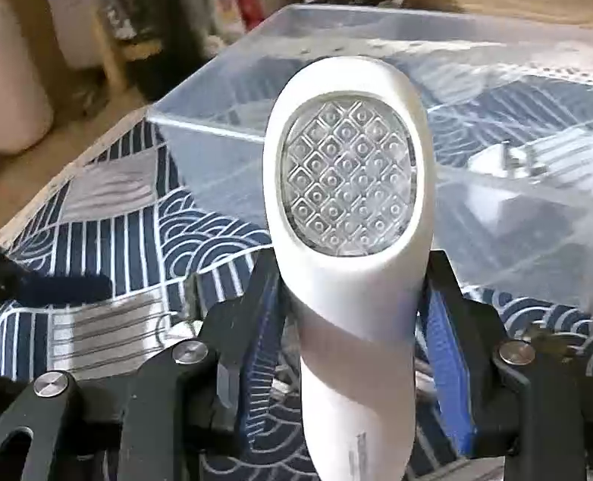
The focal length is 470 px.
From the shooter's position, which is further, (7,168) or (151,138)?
(7,168)

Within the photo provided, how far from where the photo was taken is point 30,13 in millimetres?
405

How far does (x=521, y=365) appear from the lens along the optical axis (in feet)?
0.246

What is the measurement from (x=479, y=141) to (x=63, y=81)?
45.0 cm

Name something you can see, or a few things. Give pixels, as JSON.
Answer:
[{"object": "clear plastic box", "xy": [551, 195]}]

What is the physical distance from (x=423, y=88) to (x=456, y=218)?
193mm

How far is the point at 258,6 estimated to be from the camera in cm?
37.6

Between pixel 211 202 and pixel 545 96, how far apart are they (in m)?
0.245

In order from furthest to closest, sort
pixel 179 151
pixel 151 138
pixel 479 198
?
pixel 151 138
pixel 179 151
pixel 479 198

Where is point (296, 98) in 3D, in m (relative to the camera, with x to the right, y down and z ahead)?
(0.000, -0.029, 0.094)

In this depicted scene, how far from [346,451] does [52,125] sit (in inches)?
18.05

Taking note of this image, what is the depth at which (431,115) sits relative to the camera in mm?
315

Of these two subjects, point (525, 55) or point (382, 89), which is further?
point (525, 55)

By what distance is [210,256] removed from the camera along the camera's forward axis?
264 mm

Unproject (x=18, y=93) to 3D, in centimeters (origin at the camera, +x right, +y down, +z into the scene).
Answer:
(-28.0, -12.9, 38.8)

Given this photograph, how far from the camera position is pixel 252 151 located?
8.63 inches

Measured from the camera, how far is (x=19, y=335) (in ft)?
0.800

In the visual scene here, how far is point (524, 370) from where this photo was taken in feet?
0.241
